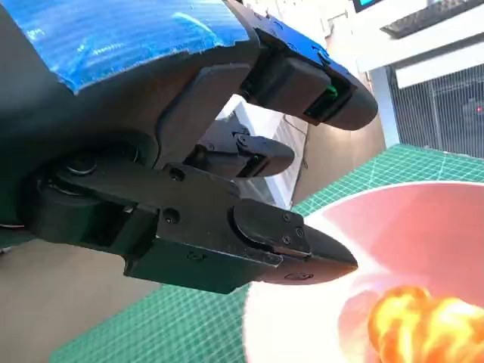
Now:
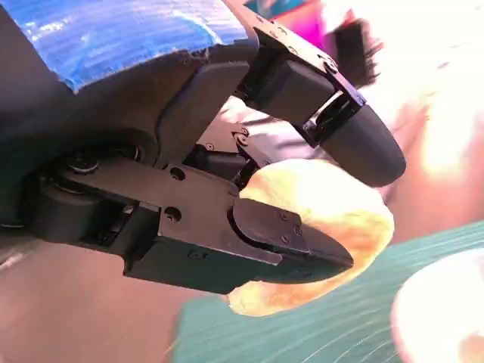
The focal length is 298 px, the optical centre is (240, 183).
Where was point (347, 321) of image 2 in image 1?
[242, 313]
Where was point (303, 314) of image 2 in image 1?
[196, 320]
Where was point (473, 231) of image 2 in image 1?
[361, 177]
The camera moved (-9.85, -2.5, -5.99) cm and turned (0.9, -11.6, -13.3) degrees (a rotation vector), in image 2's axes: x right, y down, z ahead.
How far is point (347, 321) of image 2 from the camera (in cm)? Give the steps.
In image 1: (242, 313)
Lens distortion: small
Corrected for the turn = (242, 313) rotated by (-0.9, 11.6, 13.3) degrees = (271, 324)
Parallax in x = 271 - 347 = -76 px
Pixels from centre = 271 - 240 = 31 px
Depth = (focal length × move right - pixels from centre × move ahead) / parallax = (298 × (-9.85) - 31 × (-5.99)) / (-76) = (-2935.3 - (-185.69)) / (-76) = -2749.61 / (-76) = 36.2 cm
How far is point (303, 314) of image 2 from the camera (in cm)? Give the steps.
In image 1: (196, 320)
Lens distortion: small
Corrected for the turn = (196, 320) rotated by (-0.9, 11.6, 13.3) degrees = (226, 316)
Parallax in x = 226 - 303 = -77 px
Pixels from centre = 226 - 240 = -14 px
Depth = (focal length × move right - pixels from centre × move ahead) / parallax = (298 × (-9.85) - (-14) × (-5.99)) / (-77) = (-2935.3 - 83.86) / (-77) = -3019.16 / (-77) = 39.2 cm
